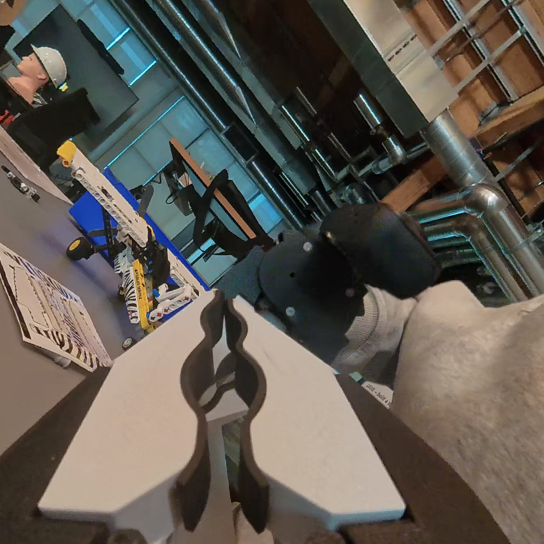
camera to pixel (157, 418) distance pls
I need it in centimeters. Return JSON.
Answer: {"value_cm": 7.5}
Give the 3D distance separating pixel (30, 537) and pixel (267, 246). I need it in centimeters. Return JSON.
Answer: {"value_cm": 195.0}
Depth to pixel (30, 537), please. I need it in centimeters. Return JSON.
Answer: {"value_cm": 5.1}
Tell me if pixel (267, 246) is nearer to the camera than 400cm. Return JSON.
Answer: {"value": true}
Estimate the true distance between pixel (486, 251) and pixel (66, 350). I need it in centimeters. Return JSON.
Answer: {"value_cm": 325.2}
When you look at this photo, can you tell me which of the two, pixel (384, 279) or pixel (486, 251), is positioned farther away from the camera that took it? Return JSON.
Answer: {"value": "pixel (486, 251)"}
